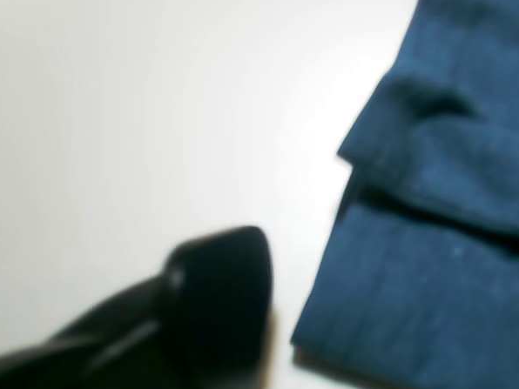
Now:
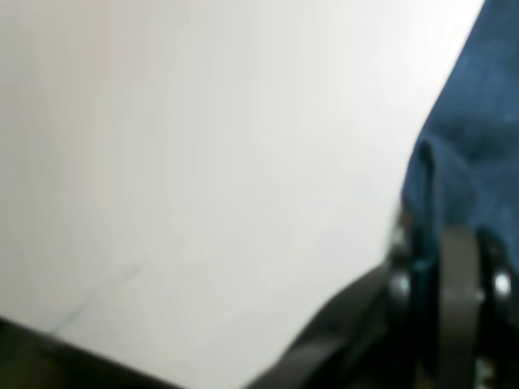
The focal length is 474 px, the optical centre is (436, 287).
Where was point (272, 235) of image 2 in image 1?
out of view
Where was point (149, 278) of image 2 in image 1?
out of view
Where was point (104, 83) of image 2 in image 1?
out of view
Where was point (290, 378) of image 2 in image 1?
on the gripper
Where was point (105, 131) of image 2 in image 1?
out of view
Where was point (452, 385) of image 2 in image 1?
moved
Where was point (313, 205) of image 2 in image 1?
out of view
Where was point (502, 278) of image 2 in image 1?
moved
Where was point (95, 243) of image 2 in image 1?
out of view
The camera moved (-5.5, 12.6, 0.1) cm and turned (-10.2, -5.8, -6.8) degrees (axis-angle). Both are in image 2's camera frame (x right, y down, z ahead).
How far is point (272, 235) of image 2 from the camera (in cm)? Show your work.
Match in image 1: out of view, so can't triangulate
Depth ~ 14.2 cm
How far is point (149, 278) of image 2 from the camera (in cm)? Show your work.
Match in image 1: out of view, so can't triangulate
Depth ~ 14.2 cm
